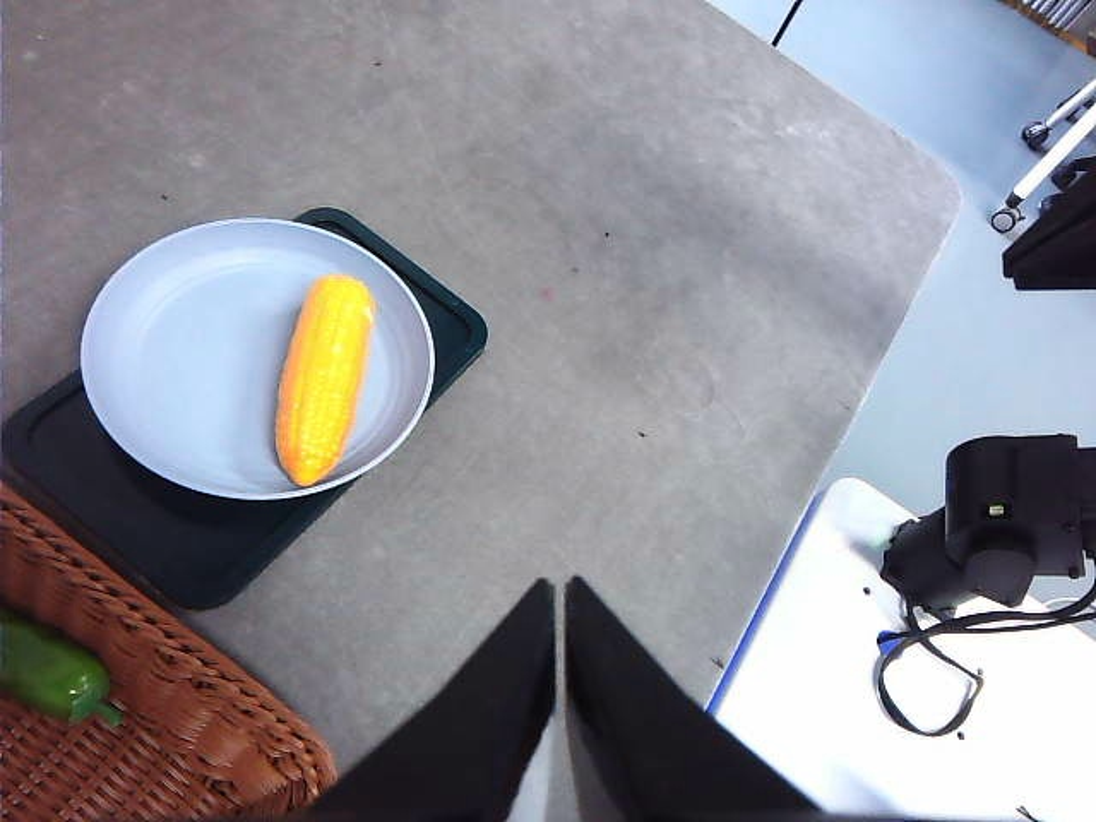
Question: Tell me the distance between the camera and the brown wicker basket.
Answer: ~380 mm

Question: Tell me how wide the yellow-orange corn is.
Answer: ~49 mm

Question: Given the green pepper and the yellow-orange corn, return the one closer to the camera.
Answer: the green pepper

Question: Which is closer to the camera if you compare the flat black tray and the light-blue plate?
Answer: the flat black tray

